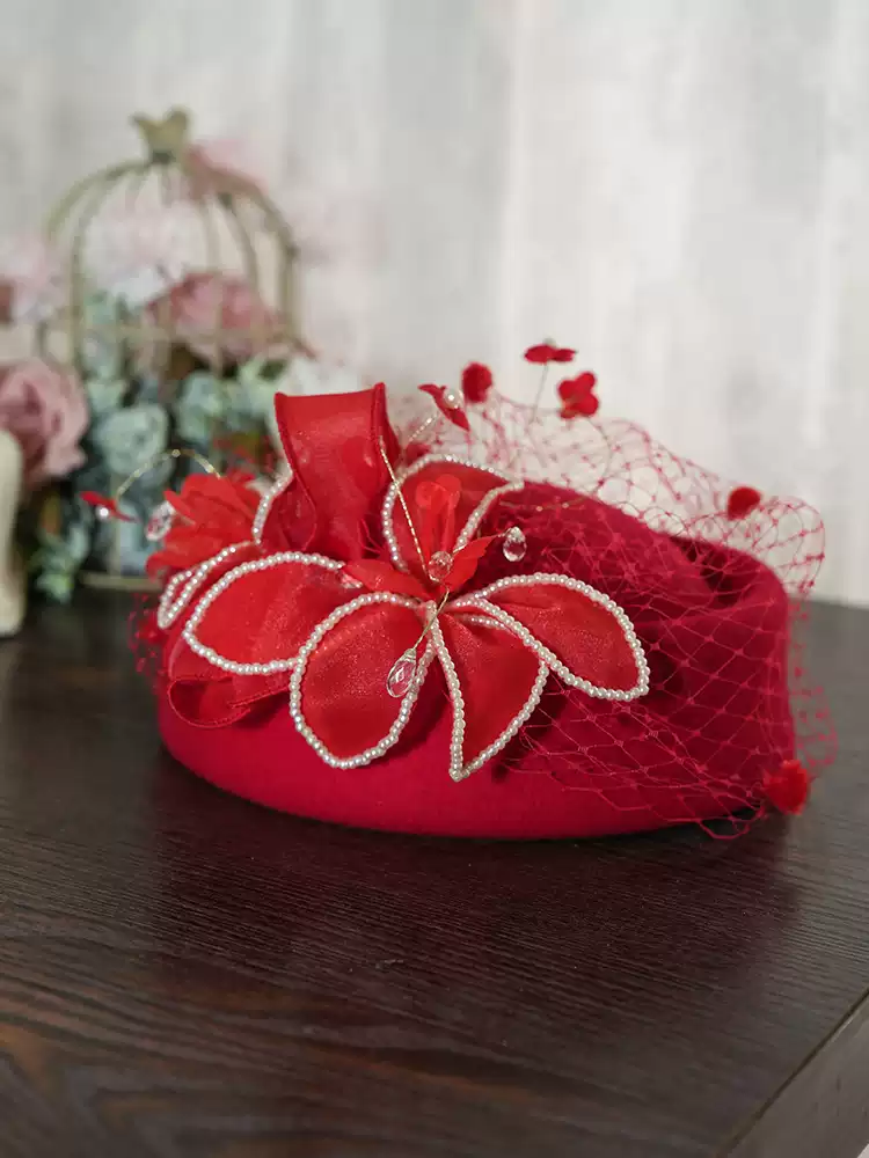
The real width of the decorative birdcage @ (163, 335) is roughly 11.3 centimetres.
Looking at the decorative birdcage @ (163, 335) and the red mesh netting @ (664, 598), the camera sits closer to the red mesh netting.
